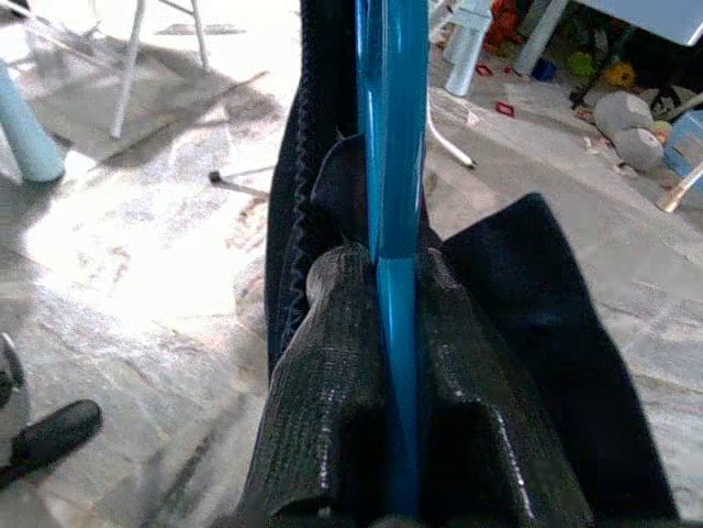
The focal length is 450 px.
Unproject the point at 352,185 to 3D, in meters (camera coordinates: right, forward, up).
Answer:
(0.000, 0.115, 0.019)

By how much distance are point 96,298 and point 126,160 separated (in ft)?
1.351

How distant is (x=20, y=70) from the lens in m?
1.253

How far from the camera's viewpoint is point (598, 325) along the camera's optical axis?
0.300 ft

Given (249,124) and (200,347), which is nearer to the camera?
(200,347)

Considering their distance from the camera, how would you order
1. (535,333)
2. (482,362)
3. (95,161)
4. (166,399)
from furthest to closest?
(95,161), (166,399), (535,333), (482,362)

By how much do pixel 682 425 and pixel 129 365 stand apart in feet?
4.044

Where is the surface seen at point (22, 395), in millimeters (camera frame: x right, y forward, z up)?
(-360, 492, -149)

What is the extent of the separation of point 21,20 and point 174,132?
66.7 centimetres

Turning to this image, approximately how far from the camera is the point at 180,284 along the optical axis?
972 mm

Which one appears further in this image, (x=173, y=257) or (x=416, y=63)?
(x=173, y=257)

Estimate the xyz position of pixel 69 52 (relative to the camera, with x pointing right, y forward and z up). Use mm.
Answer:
(-840, 1339, 619)

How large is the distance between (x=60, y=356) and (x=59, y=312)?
0.096 metres

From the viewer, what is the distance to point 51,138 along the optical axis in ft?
3.708

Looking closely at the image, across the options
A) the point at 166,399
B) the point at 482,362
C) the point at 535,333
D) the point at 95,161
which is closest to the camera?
the point at 482,362

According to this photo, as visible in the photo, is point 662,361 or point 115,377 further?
point 662,361

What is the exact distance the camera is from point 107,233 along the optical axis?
1.005 meters

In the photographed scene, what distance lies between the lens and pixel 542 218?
8.6 cm

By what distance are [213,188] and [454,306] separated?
1.157m

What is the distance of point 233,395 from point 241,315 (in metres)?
0.174

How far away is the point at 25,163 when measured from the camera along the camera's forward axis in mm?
999

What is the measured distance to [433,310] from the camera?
69 millimetres

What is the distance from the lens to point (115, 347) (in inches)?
33.93
